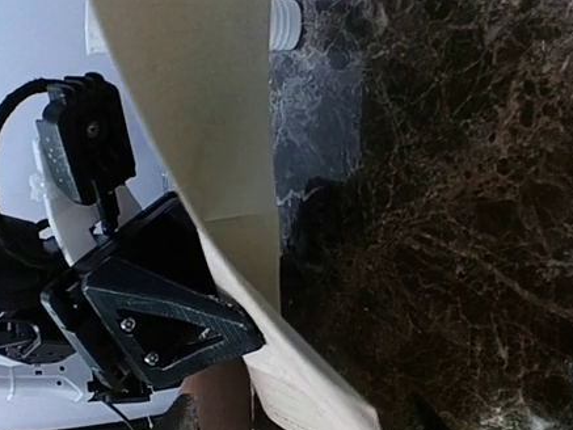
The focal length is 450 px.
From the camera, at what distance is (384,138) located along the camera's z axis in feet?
0.45

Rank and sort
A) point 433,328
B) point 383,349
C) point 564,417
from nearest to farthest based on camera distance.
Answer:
1. point 564,417
2. point 433,328
3. point 383,349

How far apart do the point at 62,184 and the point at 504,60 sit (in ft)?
0.59

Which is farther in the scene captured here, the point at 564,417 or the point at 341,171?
the point at 341,171

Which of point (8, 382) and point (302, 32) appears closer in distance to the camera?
point (302, 32)

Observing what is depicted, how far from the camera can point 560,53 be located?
0.07m

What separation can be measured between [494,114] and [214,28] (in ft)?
0.29

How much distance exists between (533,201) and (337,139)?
87mm

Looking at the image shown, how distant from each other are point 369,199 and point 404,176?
22 millimetres

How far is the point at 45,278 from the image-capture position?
234 mm

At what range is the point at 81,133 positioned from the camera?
17.4 centimetres

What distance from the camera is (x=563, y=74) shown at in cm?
7.5

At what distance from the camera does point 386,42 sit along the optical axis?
5.03 inches

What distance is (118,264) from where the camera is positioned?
184 mm

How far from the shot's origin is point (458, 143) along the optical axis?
0.11 m

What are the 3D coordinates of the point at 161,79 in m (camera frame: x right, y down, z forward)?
(-0.036, -0.038, 0.121)

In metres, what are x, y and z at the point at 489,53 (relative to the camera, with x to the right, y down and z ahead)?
(0.047, -0.037, 0.092)

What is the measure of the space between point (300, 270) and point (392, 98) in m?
0.11

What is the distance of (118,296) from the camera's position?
0.563ft

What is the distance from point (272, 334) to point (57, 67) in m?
0.65

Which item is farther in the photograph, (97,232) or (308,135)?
(97,232)

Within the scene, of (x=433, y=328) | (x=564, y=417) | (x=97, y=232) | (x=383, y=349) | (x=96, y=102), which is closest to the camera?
(x=564, y=417)

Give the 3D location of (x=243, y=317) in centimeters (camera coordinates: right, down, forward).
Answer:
(-1.6, 3.7, 16.0)
